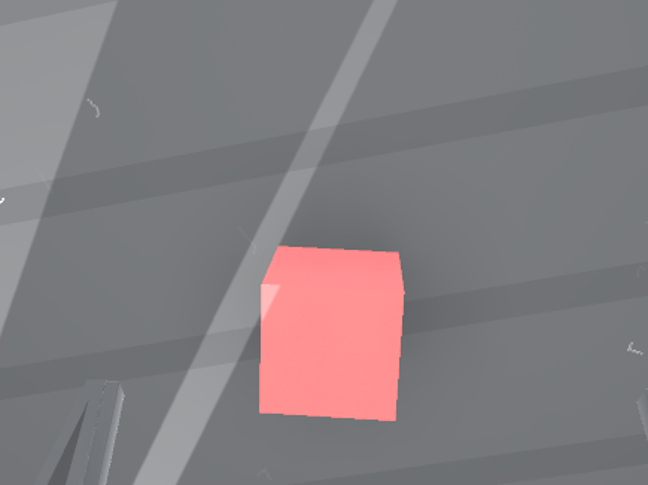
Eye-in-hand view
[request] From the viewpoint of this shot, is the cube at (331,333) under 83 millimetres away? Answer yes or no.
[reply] no
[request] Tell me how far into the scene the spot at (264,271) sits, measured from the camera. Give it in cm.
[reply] 24.1 centimetres
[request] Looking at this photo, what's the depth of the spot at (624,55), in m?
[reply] 0.217 metres
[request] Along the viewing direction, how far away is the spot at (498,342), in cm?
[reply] 24.3 centimetres
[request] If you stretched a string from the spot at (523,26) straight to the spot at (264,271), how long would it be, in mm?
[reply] 109 millimetres
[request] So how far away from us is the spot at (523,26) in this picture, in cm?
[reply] 21.6 centimetres
